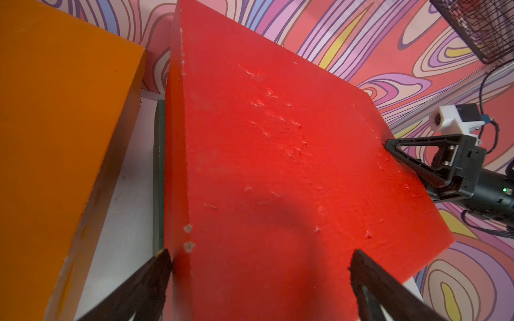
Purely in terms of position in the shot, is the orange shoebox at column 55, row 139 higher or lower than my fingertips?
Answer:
higher
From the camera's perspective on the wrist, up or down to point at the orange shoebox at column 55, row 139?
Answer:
up
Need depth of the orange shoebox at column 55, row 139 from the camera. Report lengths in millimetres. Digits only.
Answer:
162
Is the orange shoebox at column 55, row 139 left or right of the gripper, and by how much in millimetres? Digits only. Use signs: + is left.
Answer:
+182
